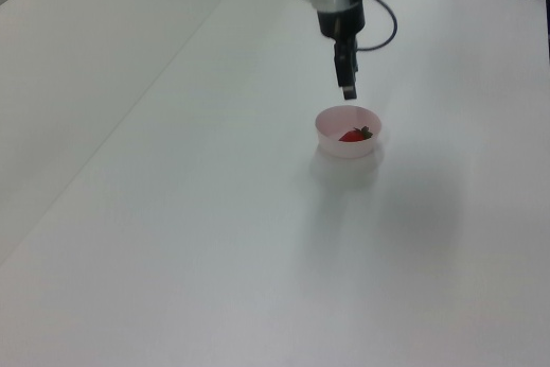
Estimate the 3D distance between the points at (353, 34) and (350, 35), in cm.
0.6
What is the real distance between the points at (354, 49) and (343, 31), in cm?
4.8
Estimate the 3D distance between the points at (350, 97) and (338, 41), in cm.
10.4
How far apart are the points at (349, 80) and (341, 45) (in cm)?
5.9
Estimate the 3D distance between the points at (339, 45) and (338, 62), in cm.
3.3
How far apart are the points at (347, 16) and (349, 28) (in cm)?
2.2
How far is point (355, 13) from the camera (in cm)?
103.5
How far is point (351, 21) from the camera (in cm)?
103.9
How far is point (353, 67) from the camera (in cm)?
108.4
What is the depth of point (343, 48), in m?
1.068
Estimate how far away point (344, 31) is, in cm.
104.8
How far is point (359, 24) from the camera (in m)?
1.051
